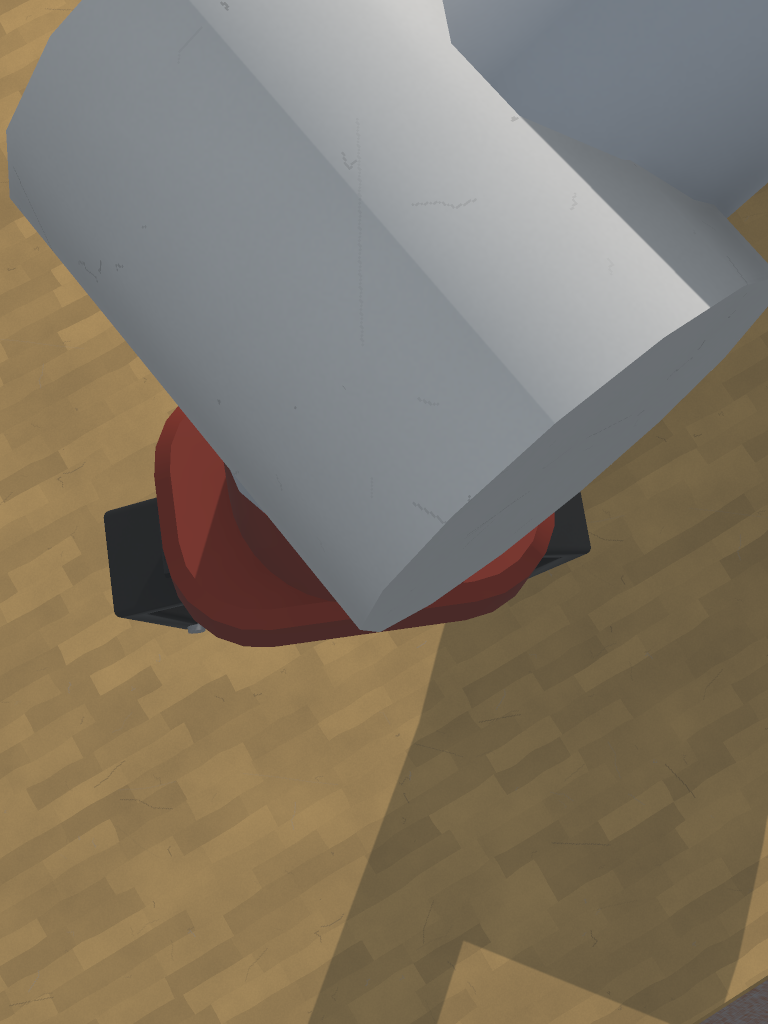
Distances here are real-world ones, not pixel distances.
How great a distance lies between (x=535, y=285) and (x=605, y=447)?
51mm

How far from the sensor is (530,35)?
0.647ft

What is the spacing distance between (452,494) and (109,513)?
0.216 metres

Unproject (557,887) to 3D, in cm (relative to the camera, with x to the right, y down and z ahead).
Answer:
(8.8, 18.9, 79.7)

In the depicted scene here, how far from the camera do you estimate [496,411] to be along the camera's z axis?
0.187 m

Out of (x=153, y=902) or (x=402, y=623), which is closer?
(x=402, y=623)

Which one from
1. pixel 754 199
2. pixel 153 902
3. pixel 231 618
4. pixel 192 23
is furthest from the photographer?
pixel 754 199

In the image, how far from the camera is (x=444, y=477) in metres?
0.189

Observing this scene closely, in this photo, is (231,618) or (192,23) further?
(231,618)

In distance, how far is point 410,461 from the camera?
191mm

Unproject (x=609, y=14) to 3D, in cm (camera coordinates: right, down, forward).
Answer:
(2.8, -6.2, 19.5)

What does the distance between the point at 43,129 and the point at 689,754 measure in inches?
25.95

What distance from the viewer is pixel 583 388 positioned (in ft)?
0.609

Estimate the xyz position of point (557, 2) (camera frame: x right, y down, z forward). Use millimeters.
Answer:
(22, -63, 197)

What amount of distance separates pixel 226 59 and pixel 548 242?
4.6 cm

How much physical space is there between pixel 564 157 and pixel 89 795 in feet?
2.169

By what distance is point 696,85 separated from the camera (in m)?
0.198

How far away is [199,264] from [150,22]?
31 millimetres

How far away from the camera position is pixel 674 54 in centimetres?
19.7

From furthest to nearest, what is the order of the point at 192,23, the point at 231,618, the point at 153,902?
1. the point at 153,902
2. the point at 231,618
3. the point at 192,23

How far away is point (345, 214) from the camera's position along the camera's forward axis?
0.629ft

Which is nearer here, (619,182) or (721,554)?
(619,182)

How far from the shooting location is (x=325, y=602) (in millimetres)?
342
